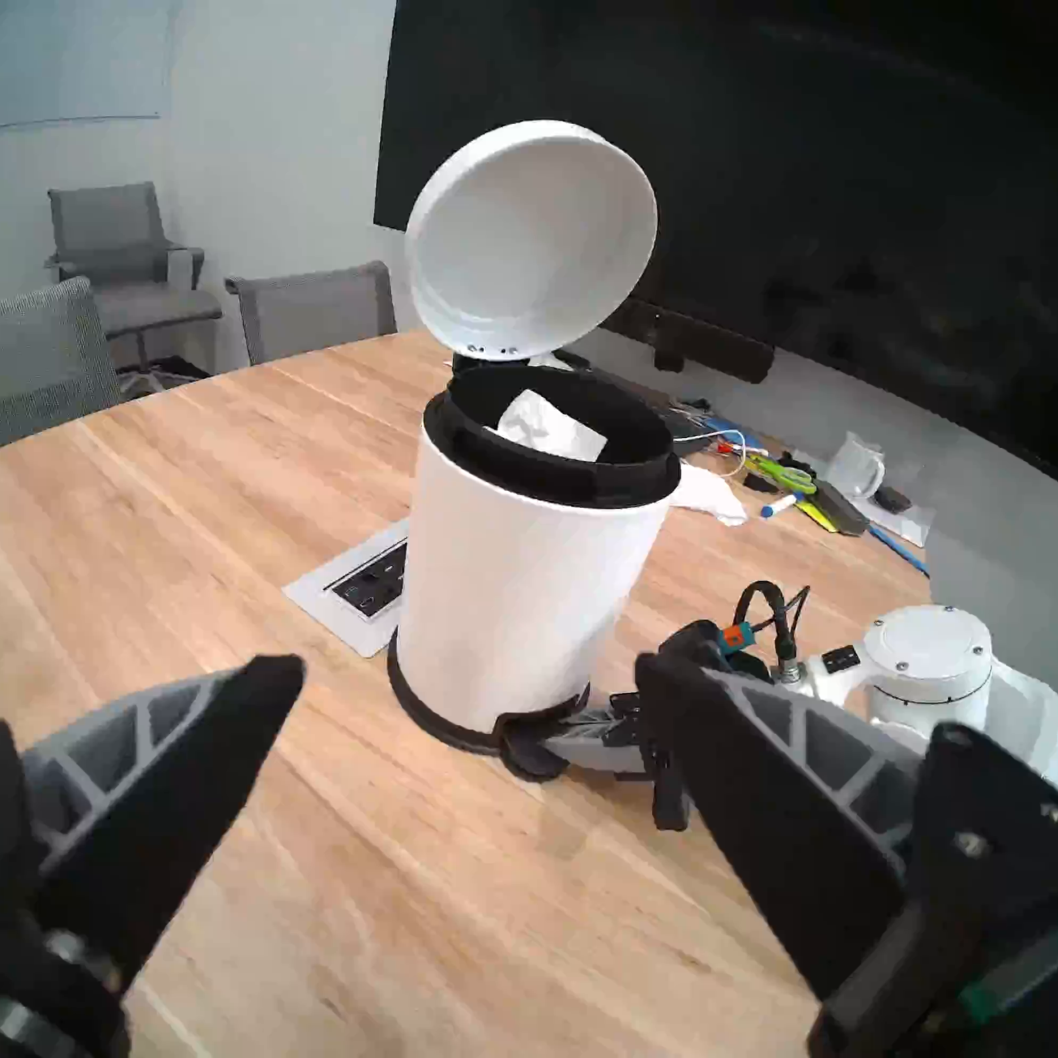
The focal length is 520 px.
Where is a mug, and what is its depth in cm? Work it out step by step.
Pixel: (858, 464)
Endpoints: (835, 456), (881, 482)
Apparent span = √((881 - 835)² + (482 - 456)²) = 53 px
Actual span ≈ 9.6 cm
Depth = focal length × actual span / apparent span = 520 × 9.6 / 53 = 94.2 cm
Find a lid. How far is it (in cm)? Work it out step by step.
Pixel: (531, 233)
Endpoints: (432, 333), (617, 148)
Apparent span = √((617 - 432)² + (333 - 148)²) = 262 px
Actual span ≈ 16.9 cm
Depth = focal length × actual span / apparent span = 520 × 16.9 / 262 = 33.5 cm
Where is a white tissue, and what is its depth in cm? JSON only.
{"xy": [531, 420], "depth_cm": 36.0}
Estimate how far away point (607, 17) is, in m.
0.792
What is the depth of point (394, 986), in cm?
26.1
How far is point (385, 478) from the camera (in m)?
0.694
